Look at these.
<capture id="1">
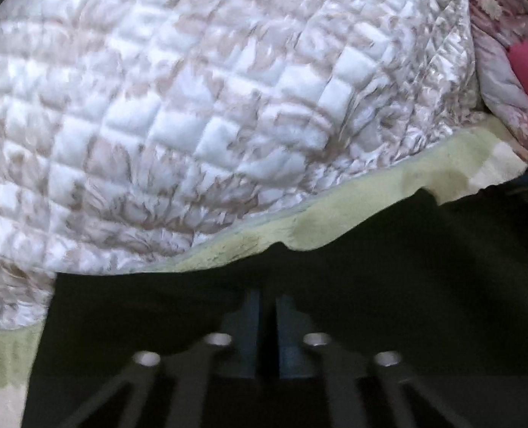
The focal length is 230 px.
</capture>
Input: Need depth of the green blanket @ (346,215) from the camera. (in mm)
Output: 151
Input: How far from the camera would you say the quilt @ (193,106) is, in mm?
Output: 139
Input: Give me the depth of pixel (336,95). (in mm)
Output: 160
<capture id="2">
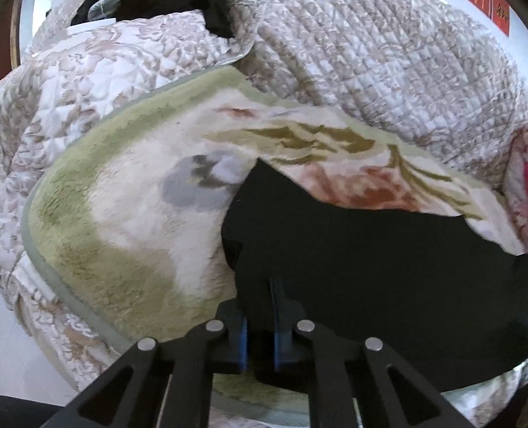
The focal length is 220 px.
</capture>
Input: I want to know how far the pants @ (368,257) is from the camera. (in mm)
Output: 159
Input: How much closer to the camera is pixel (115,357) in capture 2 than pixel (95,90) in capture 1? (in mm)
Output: 25
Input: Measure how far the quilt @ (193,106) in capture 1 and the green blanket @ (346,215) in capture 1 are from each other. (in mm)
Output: 126
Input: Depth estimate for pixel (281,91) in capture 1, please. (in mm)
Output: 151
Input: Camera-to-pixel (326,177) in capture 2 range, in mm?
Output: 260
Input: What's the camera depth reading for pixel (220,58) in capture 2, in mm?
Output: 360
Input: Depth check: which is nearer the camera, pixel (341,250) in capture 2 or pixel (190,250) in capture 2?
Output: pixel (190,250) in capture 2
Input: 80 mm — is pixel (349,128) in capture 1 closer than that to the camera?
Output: No
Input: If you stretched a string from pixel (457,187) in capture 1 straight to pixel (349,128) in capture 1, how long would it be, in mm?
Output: 116
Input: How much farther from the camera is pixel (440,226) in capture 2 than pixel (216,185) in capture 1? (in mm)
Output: 39
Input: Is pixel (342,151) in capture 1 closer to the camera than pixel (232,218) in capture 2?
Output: No
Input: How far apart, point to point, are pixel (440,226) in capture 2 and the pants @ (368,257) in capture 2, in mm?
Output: 140
